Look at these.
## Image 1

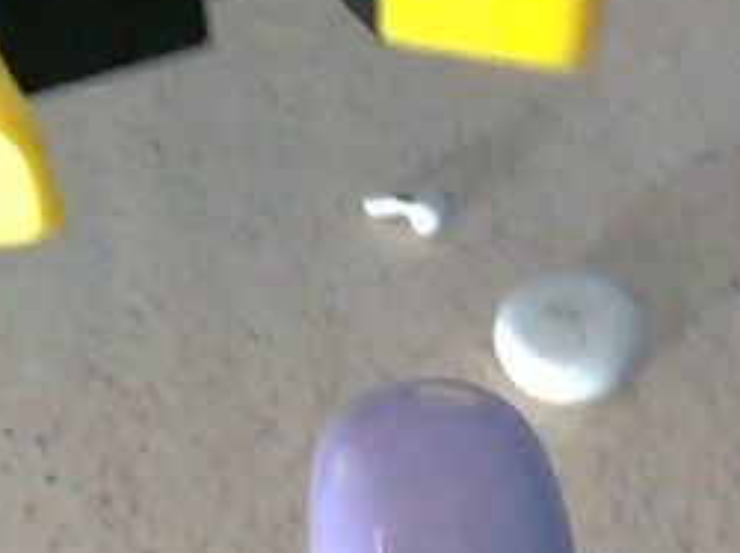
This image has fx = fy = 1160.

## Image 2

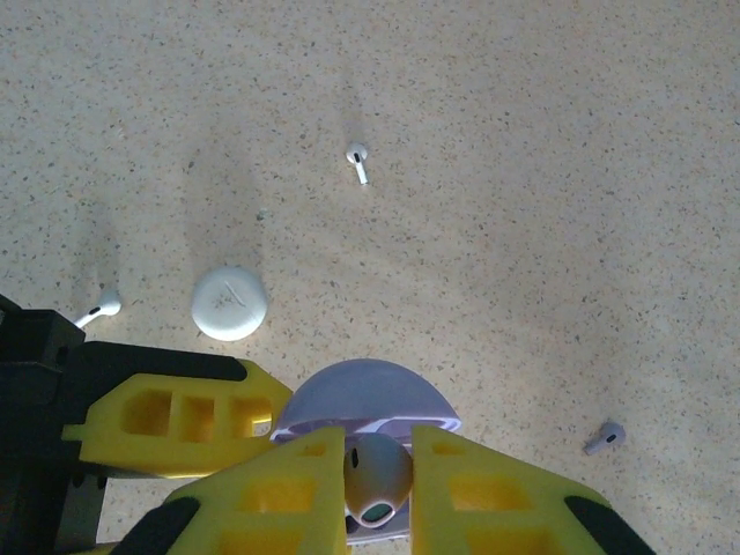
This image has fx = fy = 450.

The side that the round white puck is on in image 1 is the right.
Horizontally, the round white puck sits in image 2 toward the left.
